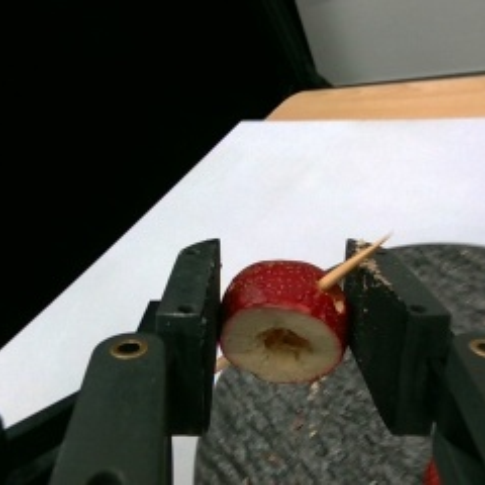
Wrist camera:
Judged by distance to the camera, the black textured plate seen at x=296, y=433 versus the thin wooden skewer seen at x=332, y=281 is farther.
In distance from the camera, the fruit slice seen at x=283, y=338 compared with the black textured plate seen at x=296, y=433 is closer.
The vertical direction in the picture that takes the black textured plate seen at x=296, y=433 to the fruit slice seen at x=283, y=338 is up.
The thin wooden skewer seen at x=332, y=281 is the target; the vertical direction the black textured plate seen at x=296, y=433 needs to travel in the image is up.
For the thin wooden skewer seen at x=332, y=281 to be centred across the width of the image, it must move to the left.
